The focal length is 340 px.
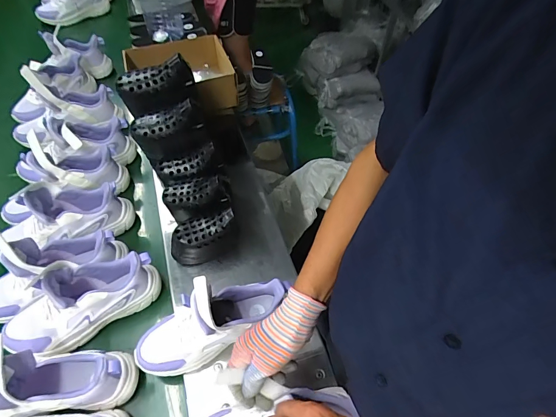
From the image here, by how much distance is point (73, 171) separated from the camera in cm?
70.9

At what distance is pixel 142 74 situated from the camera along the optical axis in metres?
0.703

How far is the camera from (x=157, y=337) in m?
0.529

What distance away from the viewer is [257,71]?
1.136 metres

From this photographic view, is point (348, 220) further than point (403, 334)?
Yes

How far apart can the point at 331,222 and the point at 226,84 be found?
0.606 metres

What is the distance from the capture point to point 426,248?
0.267 meters

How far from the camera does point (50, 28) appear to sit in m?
1.235

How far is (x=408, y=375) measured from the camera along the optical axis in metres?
0.297

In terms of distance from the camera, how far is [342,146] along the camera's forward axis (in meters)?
1.757

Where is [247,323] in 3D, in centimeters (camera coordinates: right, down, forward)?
(-4.6, 17.2, 50.6)

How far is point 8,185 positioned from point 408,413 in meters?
0.940

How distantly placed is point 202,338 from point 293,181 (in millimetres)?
817

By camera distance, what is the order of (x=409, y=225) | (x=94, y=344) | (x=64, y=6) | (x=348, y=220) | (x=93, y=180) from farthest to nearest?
(x=64, y=6) → (x=93, y=180) → (x=94, y=344) → (x=348, y=220) → (x=409, y=225)

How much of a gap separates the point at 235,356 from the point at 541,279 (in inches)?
13.33

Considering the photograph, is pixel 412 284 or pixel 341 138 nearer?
pixel 412 284

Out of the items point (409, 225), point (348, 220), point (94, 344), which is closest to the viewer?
point (409, 225)

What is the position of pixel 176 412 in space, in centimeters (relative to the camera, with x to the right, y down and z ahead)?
(-16.1, 32.3, 53.8)

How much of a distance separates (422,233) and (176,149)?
0.580 m

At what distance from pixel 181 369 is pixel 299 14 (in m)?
2.566

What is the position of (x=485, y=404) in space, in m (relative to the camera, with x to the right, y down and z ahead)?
(0.142, 0.135, 0.234)

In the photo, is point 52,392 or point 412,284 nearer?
point 412,284

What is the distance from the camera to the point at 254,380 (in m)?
0.405
